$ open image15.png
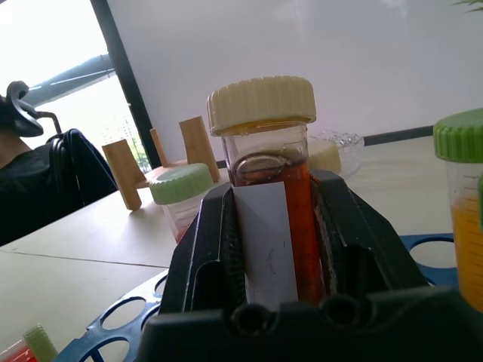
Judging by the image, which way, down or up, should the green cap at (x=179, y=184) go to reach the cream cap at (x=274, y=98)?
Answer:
up
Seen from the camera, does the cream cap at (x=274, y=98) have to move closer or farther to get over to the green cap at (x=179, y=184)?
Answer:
farther
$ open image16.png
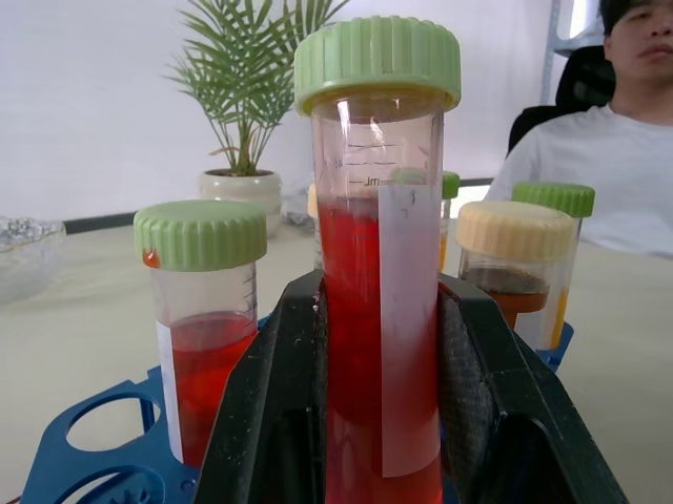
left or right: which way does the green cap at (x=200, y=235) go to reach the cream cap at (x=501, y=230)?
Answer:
right
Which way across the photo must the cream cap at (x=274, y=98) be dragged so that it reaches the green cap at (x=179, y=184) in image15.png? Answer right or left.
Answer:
left
